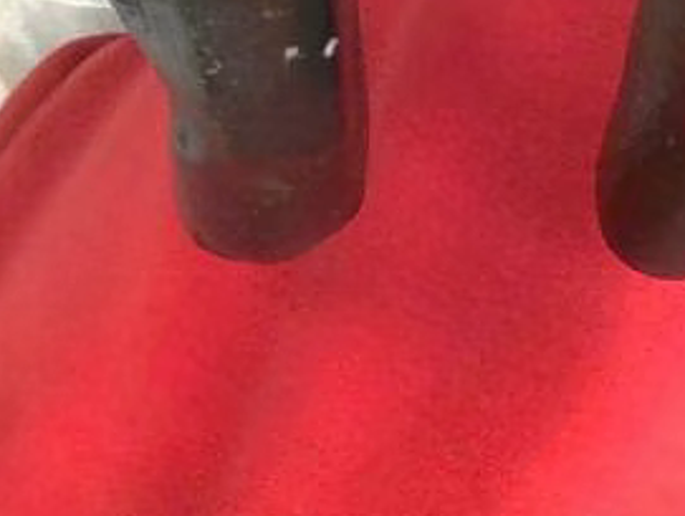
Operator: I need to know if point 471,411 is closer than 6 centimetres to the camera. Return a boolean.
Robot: False
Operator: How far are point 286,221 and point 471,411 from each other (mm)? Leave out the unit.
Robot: 36
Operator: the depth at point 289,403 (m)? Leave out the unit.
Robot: 0.123
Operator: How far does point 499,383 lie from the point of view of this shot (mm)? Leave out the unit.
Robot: 111
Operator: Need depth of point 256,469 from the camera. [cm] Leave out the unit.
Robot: 12.2
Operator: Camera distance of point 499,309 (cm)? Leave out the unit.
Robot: 11.4
